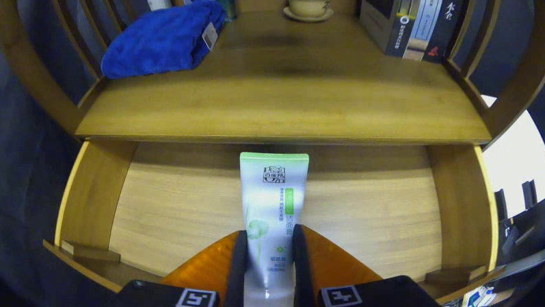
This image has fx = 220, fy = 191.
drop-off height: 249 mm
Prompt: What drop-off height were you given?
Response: The drop-off height I was given is 249 mm.

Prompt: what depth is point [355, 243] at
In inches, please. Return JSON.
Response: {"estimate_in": 10.5}

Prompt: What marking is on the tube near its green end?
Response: A dark, square code-like pattern

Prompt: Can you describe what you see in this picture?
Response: My gripper is holding a pale tube with a green end in front of an open wooden drawer, with a blue cloth, a cup on a saucer and some books on the wooden surface above.

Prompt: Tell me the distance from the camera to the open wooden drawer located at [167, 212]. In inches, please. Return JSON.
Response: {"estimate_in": 11.8}

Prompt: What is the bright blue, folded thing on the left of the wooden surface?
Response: It is a blue cloth, like a towel.

